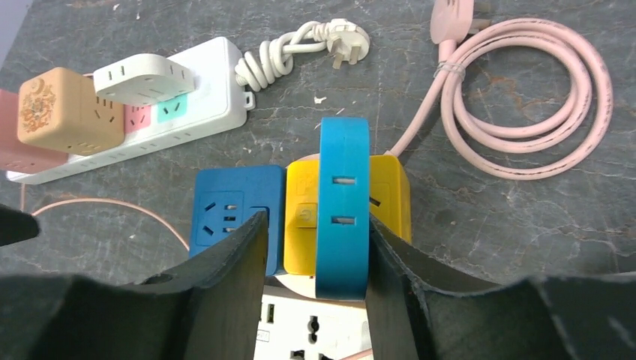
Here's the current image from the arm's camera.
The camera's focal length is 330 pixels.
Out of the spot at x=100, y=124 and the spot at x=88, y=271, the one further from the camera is the spot at x=88, y=271.
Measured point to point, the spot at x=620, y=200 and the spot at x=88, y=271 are 44.9 centimeters apart.
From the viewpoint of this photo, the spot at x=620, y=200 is 19.1 centimeters away.
